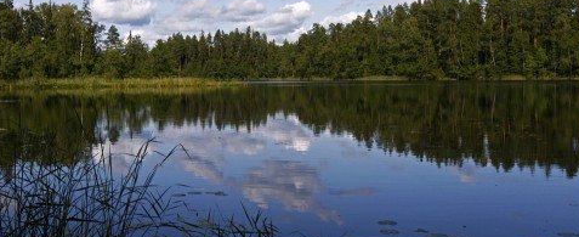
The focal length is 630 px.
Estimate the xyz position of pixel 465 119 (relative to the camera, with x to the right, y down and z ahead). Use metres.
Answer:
(6.84, 0.02, 24.57)

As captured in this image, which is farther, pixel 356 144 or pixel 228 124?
pixel 228 124

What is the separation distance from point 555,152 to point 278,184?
25.0 ft

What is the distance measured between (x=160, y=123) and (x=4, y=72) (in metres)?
47.7

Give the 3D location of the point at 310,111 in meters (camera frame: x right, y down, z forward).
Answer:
(1.04, -0.40, 31.94)

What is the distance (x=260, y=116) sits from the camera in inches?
1139

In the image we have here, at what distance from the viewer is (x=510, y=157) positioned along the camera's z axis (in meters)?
14.5

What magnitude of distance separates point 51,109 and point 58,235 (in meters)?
28.5

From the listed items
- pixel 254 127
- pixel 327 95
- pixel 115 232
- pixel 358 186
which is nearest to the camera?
pixel 115 232

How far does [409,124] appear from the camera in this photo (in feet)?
76.3

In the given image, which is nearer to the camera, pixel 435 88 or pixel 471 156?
pixel 471 156

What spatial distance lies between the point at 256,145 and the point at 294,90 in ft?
144

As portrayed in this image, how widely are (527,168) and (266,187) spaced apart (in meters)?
5.61

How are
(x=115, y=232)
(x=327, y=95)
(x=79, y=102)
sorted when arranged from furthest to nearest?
1. (x=327, y=95)
2. (x=79, y=102)
3. (x=115, y=232)

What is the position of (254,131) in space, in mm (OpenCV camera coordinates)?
(-1216, 439, 21756)

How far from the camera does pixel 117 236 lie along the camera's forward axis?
5081 millimetres

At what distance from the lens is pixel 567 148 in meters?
15.9

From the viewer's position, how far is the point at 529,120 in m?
23.7

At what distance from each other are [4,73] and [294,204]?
63635 millimetres

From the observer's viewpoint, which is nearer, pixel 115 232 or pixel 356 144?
pixel 115 232

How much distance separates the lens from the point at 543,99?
3879 centimetres

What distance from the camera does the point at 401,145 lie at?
17.1m

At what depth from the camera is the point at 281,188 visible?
11069 mm
